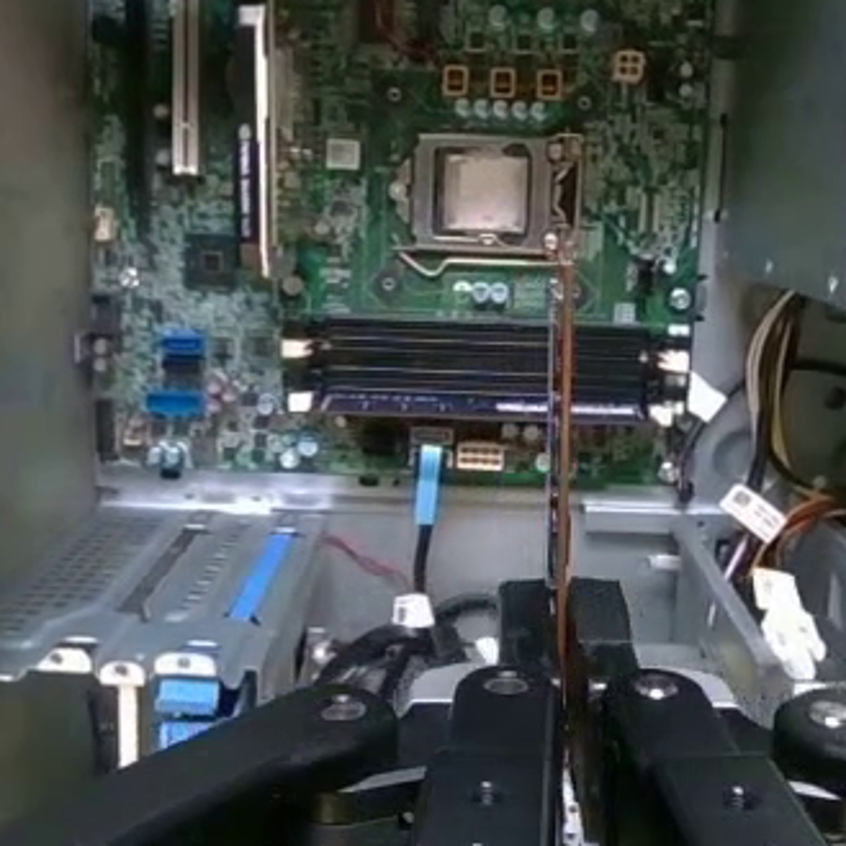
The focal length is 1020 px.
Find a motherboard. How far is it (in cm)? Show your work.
Pixel: (363, 109)
Opposite edges: (94, 151), (703, 169)
Span in pixels = √((703 - 94)² + (169 - 151)²) = 609 px
Actual span ≈ 24.2 cm
Depth = focal length × actual span / span in pixels = 1020 × 24.2 / 609 = 40.5 cm
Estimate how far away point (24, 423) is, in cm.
35.3
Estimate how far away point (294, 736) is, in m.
0.104
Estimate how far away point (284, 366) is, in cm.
40.2
